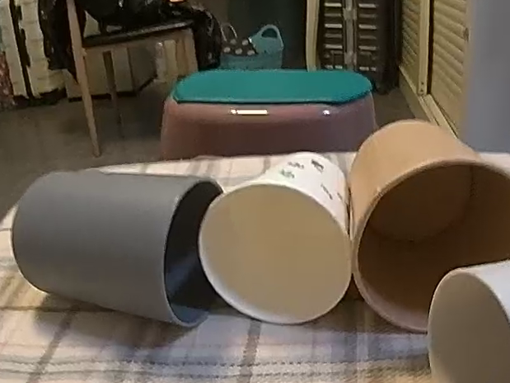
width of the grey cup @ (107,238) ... 6.5 centimetres
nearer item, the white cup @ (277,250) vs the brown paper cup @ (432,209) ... The white cup
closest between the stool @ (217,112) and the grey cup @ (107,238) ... The grey cup
